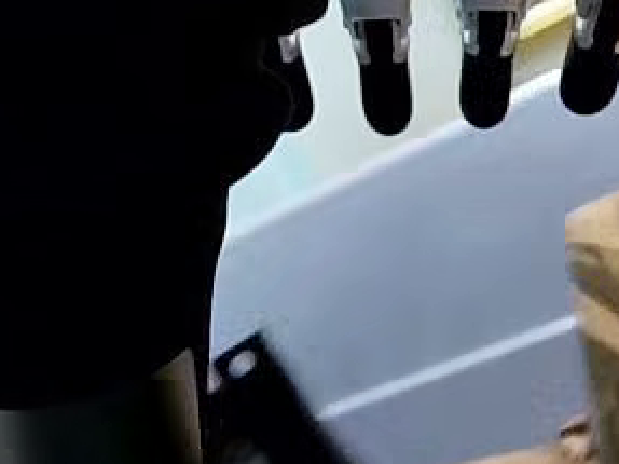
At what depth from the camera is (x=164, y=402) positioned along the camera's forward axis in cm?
8.1

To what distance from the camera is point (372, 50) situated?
161mm

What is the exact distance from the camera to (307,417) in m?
0.186

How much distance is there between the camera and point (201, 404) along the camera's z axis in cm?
8.9

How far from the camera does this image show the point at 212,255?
7.8cm

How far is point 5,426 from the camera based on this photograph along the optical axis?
7.8 centimetres
